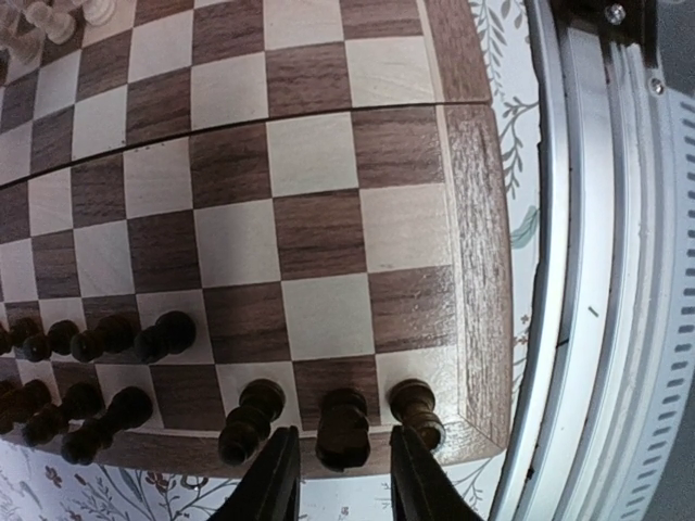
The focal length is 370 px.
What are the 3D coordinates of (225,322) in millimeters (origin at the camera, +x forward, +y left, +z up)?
(131, 44, -25)

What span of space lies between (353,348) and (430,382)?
3.2 cm

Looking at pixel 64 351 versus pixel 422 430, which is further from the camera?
pixel 64 351

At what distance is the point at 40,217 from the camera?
0.130 m

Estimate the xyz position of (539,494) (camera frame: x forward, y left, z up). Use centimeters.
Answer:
(15.7, -10.9, -13.4)

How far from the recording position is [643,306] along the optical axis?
150 mm

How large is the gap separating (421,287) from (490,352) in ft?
0.123

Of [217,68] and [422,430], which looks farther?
[217,68]

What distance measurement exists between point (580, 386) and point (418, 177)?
0.136 m

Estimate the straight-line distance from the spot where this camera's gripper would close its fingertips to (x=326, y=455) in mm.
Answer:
8

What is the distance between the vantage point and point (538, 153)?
15.1 centimetres

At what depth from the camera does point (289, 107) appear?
4.96 inches

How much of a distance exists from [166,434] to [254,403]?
0.055 meters

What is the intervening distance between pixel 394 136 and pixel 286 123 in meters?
0.039

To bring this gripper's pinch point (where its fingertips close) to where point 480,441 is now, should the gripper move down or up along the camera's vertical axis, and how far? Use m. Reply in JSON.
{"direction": "down", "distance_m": 0.024}

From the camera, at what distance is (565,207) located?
5.91 inches

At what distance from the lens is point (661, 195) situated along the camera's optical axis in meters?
0.147

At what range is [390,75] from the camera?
12.5 centimetres

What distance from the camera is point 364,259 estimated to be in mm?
128

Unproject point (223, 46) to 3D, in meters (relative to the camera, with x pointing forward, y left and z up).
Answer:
(0.125, 0.048, 0.082)

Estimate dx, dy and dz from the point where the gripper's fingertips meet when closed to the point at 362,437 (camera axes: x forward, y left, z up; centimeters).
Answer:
(0.6, -0.5, -0.2)

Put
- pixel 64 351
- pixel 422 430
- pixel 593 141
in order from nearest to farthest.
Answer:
pixel 422 430 < pixel 64 351 < pixel 593 141

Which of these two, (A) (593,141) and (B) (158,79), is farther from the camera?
(A) (593,141)

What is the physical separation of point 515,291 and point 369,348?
7.3 cm

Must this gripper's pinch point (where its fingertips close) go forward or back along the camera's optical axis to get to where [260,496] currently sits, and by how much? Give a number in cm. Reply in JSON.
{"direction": "back", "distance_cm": 3.2}

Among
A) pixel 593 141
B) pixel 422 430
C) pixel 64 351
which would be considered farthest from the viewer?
pixel 593 141

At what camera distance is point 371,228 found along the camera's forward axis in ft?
0.419
